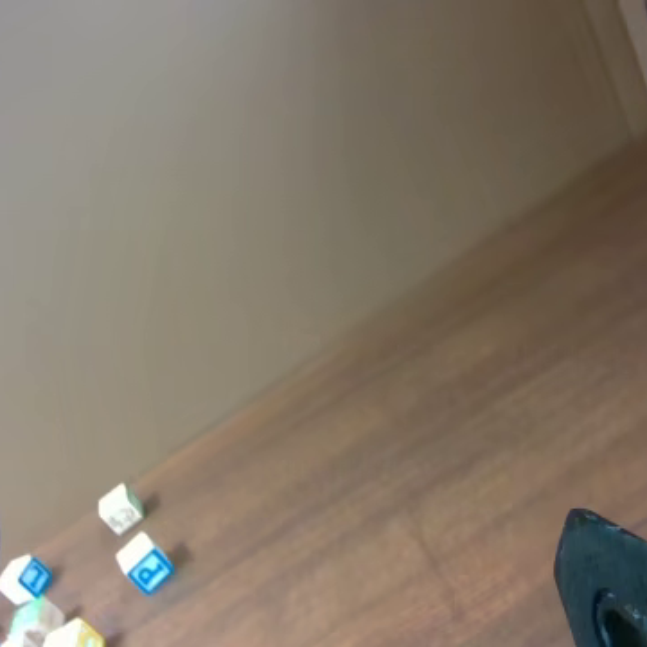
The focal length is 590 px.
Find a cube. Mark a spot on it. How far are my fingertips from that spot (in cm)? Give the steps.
Where the fingertips would meet: pixel (275, 536), depth ≈ 9.5 cm
Cube: pixel (144, 563), depth ≈ 46.2 cm
Forward = object depth − fingertip depth = 46.2 − 9.5 = 36.7 cm
Right of the fingertips ≈ -10.5 cm
Down from the fingertips ≈ 15.7 cm
Straight-line distance = √(forward² + right² + down²) = √(36.7² + (-10.5)² + 15.7²) = 41.3 cm
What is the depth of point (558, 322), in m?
0.46
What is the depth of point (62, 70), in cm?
53.9
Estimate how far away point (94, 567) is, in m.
0.55
